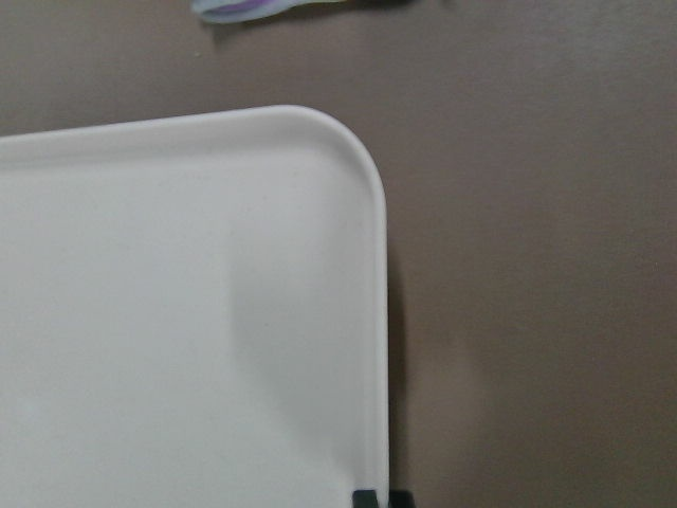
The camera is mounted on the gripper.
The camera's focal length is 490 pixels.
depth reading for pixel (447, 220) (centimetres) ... 20.5
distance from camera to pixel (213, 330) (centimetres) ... 19.8
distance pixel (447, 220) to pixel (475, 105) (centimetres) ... 4.8
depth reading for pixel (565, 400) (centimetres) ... 19.0
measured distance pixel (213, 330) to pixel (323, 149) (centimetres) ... 8.5
